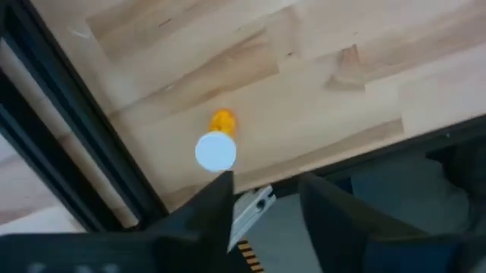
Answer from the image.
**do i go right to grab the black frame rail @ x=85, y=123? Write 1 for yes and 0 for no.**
0

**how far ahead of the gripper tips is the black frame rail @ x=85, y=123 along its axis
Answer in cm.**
~9.3 centimetres.

